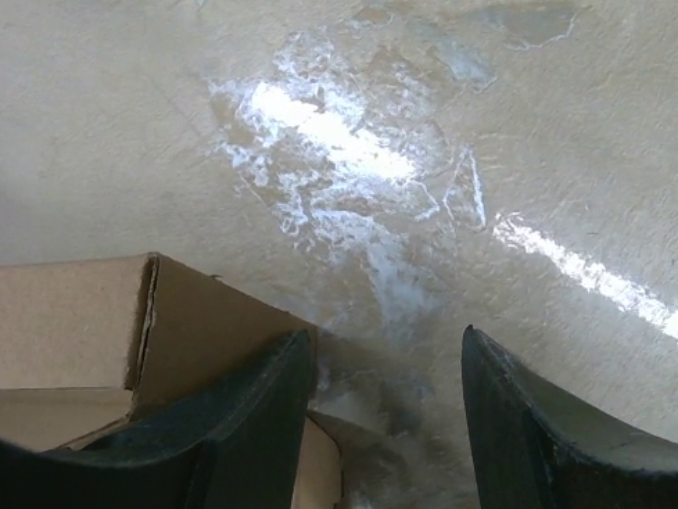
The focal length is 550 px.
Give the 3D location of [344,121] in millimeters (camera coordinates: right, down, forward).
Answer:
(2, -41, 172)

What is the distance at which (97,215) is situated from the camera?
0.644 ft

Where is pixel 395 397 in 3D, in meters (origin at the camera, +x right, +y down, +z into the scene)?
(0.017, 0.043, 0.162)

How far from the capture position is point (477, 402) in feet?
0.387

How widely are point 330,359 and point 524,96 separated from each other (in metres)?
0.098

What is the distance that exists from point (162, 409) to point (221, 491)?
0.022m

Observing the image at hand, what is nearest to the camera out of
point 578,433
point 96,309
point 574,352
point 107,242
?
point 578,433

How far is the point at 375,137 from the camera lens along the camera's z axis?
6.66 inches

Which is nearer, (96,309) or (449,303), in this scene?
(96,309)

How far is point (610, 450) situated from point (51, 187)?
0.655 ft

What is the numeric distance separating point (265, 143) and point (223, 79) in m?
0.027

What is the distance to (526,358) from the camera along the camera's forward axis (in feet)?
0.499

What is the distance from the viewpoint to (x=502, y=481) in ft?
0.306

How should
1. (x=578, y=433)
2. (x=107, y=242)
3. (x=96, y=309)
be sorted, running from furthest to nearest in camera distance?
1. (x=107, y=242)
2. (x=96, y=309)
3. (x=578, y=433)

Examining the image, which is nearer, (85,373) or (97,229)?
(85,373)

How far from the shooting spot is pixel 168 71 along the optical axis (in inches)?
7.54

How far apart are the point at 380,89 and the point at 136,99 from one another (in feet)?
0.282

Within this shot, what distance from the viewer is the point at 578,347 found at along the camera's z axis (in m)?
0.148

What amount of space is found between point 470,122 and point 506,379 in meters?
0.088

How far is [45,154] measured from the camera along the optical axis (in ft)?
0.670

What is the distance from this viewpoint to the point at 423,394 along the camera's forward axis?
16.0 centimetres

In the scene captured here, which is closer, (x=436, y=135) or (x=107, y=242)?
(x=436, y=135)

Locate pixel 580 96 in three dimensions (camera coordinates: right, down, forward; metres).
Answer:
(0.069, -0.045, 0.152)
